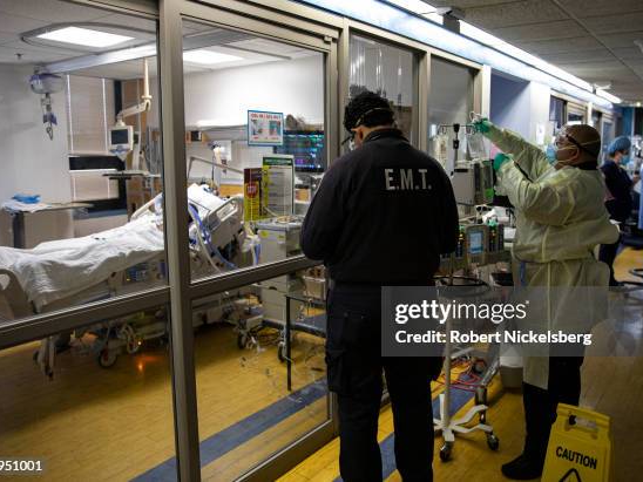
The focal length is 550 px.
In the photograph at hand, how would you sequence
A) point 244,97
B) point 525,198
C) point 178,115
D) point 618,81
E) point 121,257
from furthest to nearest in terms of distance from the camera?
point 618,81, point 244,97, point 121,257, point 525,198, point 178,115

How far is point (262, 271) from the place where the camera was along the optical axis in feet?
8.16

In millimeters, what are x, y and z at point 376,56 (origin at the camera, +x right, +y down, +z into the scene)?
(350, -1182, 3552)

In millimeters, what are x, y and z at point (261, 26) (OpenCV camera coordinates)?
(-249, -884, 2275)

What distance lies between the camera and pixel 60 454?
2.71 meters

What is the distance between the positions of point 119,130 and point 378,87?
69.4 inches

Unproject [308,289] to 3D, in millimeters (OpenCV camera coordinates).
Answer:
(-78, 279, 3208)

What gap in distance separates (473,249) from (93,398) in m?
2.38

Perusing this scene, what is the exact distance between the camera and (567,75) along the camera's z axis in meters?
6.32

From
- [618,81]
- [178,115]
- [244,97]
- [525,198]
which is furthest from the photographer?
[618,81]

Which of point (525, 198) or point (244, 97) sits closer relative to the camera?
point (525, 198)

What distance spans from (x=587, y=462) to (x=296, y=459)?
1277 mm

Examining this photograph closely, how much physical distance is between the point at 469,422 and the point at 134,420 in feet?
6.11

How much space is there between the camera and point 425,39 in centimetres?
340

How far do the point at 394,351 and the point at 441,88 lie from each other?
10.5 ft

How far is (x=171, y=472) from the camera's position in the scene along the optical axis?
8.49ft

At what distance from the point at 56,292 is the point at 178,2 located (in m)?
1.53

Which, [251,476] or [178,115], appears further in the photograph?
[251,476]

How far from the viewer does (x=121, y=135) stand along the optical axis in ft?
8.41

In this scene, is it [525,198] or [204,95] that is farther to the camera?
[204,95]

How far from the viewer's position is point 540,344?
101 inches

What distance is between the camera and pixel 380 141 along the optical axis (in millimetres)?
1943

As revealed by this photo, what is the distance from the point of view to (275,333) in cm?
384
